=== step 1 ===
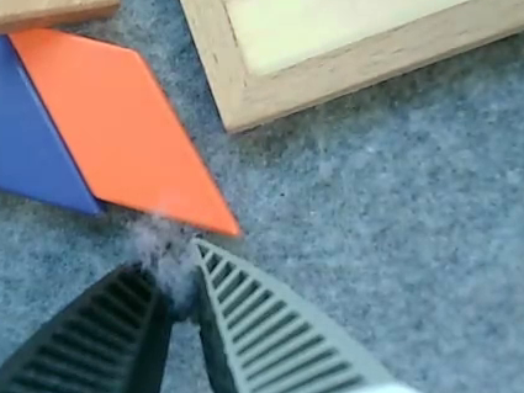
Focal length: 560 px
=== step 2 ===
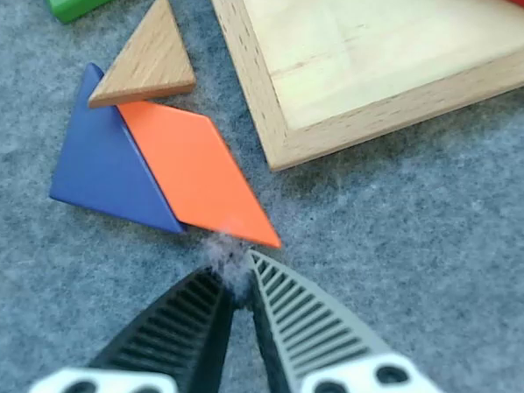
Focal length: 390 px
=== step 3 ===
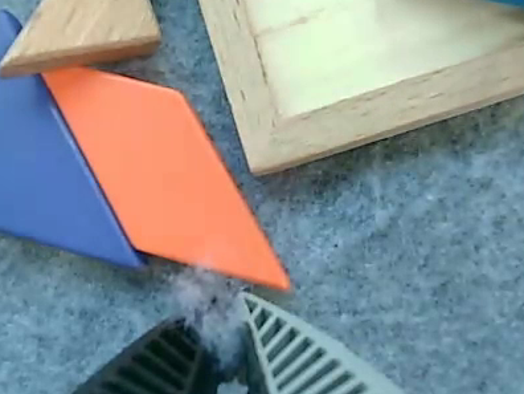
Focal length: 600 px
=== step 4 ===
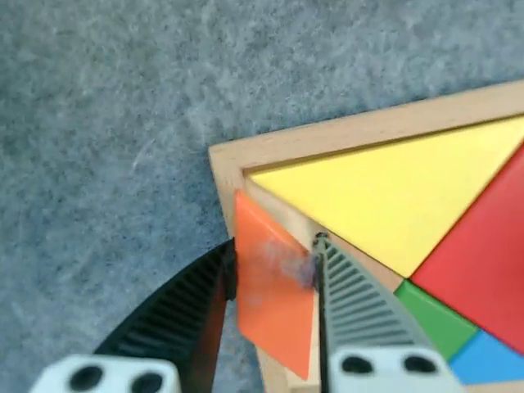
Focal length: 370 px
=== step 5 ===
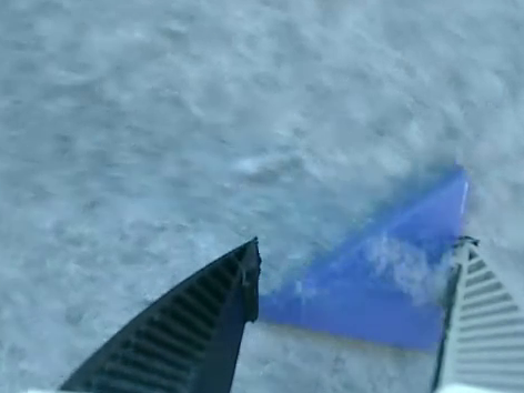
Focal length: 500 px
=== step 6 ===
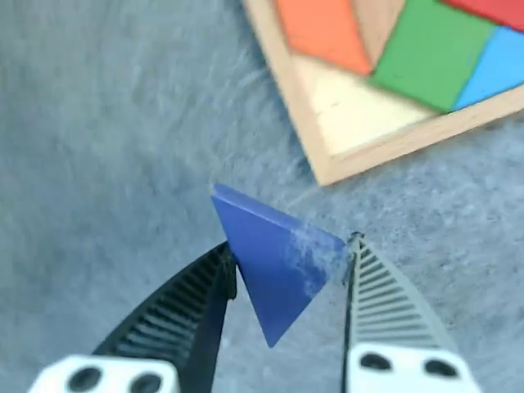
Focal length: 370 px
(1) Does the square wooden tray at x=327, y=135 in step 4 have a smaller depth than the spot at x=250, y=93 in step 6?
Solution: Yes.
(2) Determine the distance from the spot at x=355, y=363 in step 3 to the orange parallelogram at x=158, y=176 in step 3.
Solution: 2.3 in.
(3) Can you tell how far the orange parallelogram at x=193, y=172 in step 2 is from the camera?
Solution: 5.0 in.
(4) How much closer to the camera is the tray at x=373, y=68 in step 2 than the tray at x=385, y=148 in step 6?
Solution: 1.5 in.
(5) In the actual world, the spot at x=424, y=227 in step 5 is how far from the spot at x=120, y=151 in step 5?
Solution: 3.3 in.
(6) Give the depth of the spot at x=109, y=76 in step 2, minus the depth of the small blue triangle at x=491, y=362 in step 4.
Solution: -0.8 in.
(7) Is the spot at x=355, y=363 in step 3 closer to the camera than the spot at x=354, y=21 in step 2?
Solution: Yes.
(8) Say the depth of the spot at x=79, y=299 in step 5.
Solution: 6.1 in.
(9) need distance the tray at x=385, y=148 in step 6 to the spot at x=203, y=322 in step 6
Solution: 4.5 in.
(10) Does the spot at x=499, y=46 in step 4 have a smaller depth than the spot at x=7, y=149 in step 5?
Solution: Yes.
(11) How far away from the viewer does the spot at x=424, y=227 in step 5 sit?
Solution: 4.6 in.
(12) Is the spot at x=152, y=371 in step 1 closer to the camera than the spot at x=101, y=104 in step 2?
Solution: Yes.
